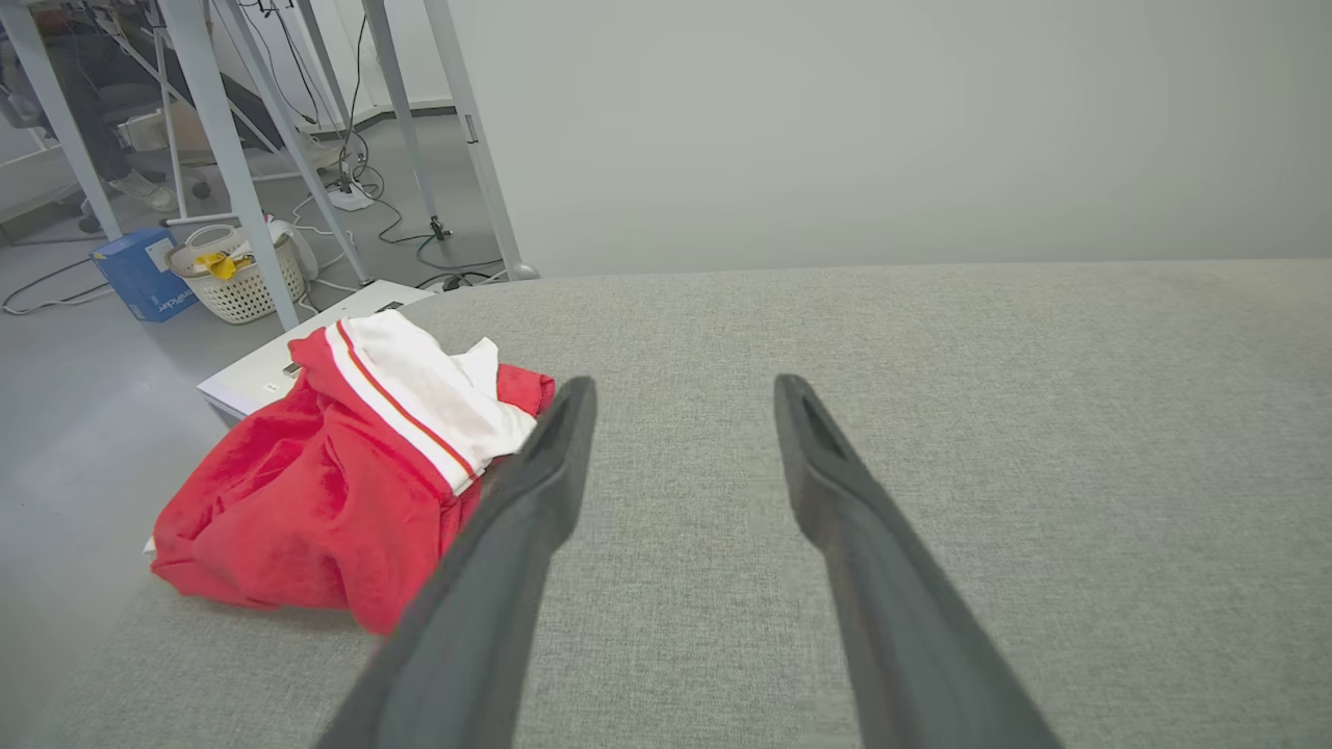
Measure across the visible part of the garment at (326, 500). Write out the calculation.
Actual size ≈ 13.8 cm
Opposite edges: (251, 606), (438, 344)
Size in pixels = sqrt((438 - 251)^2 + (606 - 344)^2) = 322 px
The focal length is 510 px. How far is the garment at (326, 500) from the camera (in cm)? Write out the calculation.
Distance = focal length * actual size / size in pixels = 510 * 13.8 / 322 = 21.9 cm
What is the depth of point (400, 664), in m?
0.057
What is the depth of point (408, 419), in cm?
25.4
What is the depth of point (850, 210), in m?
0.588
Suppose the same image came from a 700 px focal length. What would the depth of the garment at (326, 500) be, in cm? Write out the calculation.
Distance = focal length * actual size / size in pixels = 700 * 13.8 / 322 = 30.0 cm
